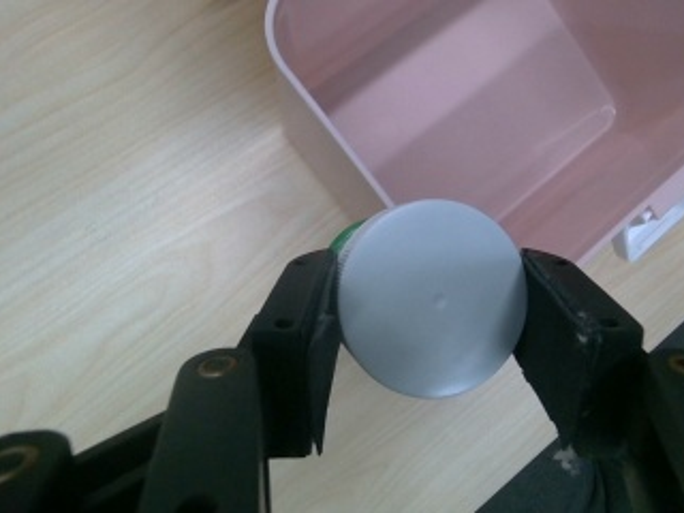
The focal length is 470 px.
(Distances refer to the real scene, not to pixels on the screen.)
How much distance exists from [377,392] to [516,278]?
22.8 centimetres

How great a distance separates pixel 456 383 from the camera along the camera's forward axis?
3.60 inches

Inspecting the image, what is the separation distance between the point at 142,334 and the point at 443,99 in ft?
0.788

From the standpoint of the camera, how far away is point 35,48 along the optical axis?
27.8cm

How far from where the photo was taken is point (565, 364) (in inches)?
3.00

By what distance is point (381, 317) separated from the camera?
0.302ft

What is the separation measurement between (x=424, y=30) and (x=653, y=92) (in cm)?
15.4

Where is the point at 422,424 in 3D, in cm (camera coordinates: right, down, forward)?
(5.4, 11.3, 30.8)

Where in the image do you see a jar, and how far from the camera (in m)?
[432,298], 0.092 m

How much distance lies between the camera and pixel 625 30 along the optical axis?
27.7cm

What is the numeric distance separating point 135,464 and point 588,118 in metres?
0.350

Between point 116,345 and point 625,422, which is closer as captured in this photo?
point 625,422

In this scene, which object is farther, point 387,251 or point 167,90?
point 167,90

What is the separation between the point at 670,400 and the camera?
2.25 inches

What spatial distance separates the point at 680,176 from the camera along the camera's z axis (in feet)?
0.627

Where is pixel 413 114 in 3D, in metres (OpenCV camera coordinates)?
(0.047, -0.093, 0.301)

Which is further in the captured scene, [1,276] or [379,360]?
[1,276]

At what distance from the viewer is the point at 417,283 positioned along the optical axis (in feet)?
0.302
